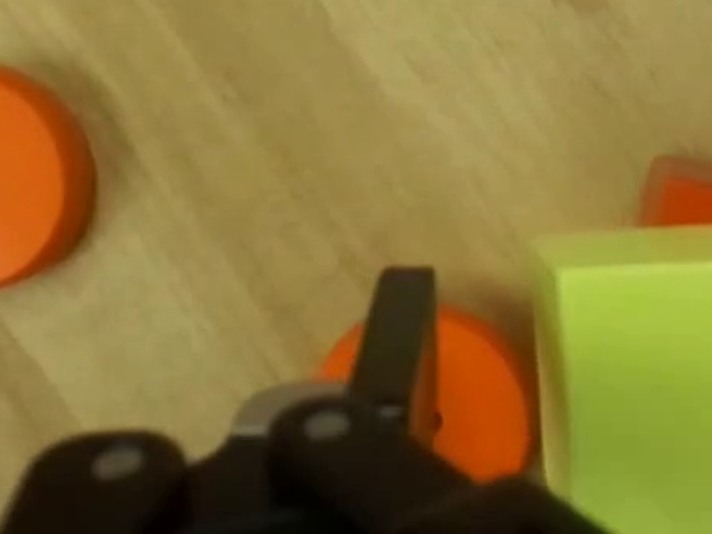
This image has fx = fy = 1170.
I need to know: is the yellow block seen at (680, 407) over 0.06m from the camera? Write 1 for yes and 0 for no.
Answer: 1
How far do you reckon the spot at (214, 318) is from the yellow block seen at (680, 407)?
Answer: About 0.097m
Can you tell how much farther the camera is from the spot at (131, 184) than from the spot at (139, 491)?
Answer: About 0.095m
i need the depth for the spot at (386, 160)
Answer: About 0.193m
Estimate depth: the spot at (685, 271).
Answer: About 0.125m
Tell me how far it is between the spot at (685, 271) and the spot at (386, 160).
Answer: About 0.077m
